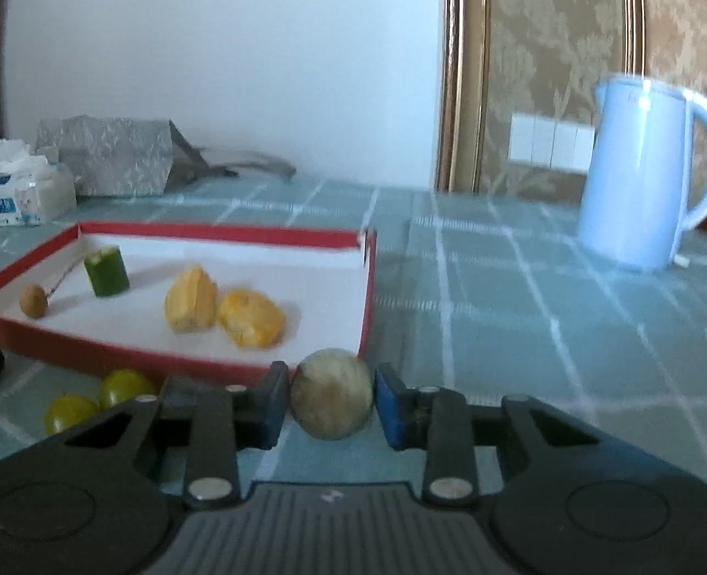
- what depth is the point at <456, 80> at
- about 0.640 metres
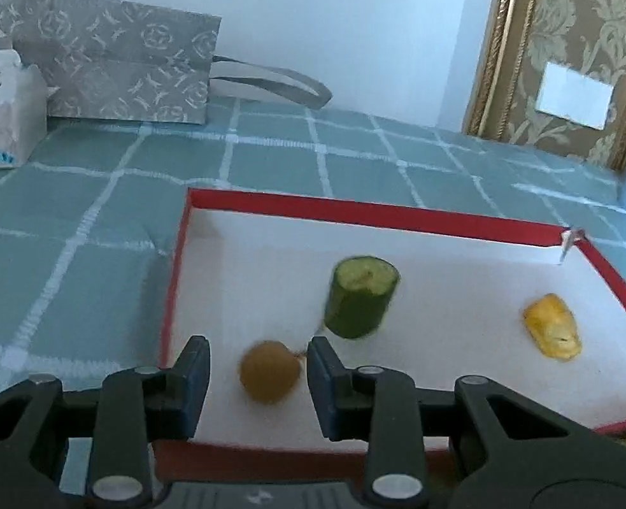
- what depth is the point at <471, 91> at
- about 0.724 metres
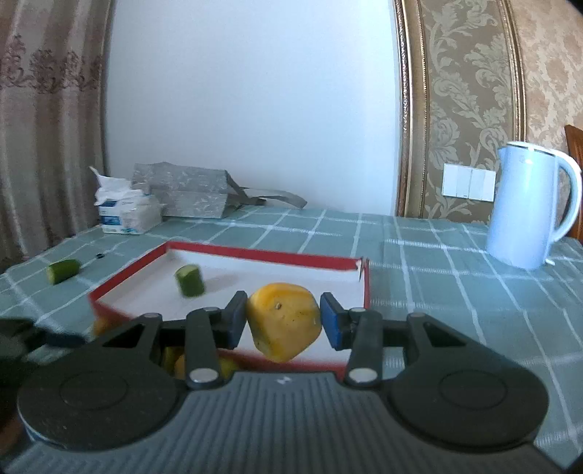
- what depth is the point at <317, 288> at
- about 0.358 metres
